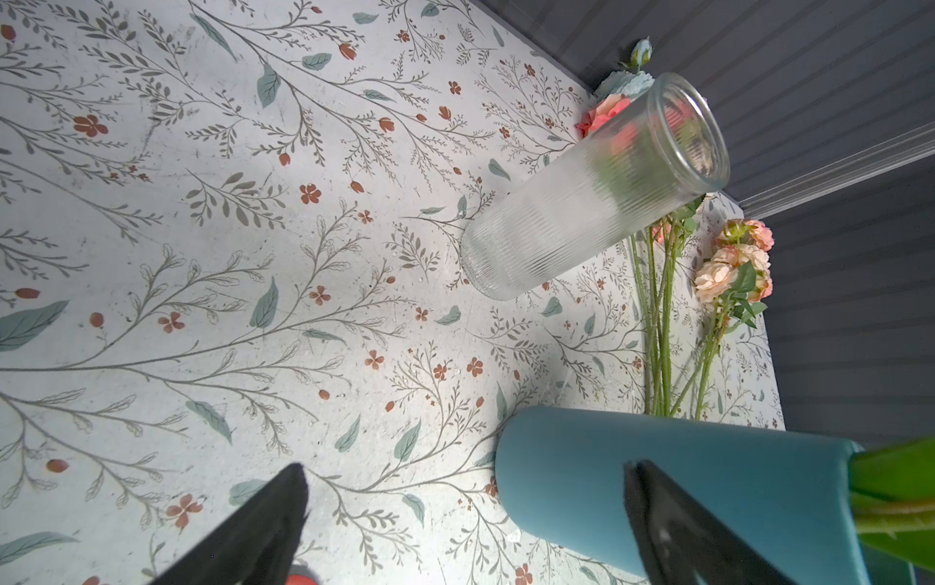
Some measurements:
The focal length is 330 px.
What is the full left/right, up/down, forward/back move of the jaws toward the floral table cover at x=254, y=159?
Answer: Left 160 millimetres, up 61 millimetres and forward 207 millimetres.
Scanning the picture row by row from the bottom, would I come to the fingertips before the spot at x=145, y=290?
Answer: Yes.
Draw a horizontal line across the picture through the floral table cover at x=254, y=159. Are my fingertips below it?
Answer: Yes.
